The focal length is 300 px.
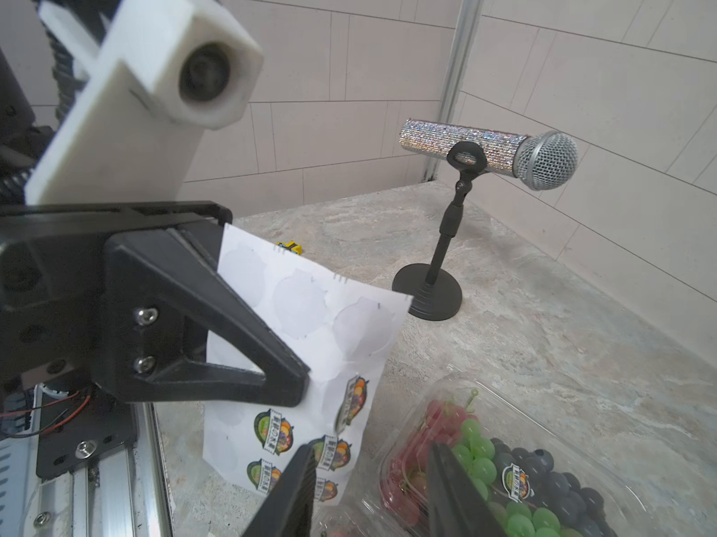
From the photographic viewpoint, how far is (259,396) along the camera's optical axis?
11.3 centimetres

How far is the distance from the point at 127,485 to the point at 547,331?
1.795 ft

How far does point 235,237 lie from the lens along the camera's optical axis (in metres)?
0.11

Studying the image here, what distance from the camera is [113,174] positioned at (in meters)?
0.12

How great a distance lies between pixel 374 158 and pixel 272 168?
0.25m

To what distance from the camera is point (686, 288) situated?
458mm

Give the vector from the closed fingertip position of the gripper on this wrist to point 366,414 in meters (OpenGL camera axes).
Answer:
(-0.001, 0.002, -0.023)

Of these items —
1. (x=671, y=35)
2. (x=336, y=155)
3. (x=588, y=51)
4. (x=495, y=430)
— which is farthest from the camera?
(x=336, y=155)

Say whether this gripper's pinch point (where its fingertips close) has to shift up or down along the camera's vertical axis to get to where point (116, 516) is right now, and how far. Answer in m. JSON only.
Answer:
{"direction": "down", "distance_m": 0.140}

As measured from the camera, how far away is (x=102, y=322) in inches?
4.40

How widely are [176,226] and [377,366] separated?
0.10 meters

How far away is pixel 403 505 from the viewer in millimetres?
229

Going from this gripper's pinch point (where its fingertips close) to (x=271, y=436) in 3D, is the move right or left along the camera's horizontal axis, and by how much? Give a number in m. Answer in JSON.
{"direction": "left", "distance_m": 0.040}

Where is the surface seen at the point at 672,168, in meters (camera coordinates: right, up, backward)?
(0.480, 0.142, -0.449)

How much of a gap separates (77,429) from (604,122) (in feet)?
2.67

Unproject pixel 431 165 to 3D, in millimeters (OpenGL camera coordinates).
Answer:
(204, 265, -848)

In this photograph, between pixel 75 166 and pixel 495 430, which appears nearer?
pixel 75 166

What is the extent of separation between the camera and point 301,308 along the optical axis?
10.5 cm

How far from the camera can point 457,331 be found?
17.38 inches

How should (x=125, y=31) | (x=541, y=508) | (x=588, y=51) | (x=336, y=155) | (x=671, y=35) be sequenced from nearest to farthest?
(x=125, y=31) < (x=541, y=508) < (x=671, y=35) < (x=588, y=51) < (x=336, y=155)

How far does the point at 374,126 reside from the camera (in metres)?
0.71

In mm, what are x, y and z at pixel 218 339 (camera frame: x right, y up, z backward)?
(-55, -26, -119)

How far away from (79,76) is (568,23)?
2.326 feet

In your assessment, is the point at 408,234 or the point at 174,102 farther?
the point at 408,234

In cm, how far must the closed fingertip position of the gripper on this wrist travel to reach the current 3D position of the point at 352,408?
2.1

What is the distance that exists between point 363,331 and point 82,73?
11.3 centimetres
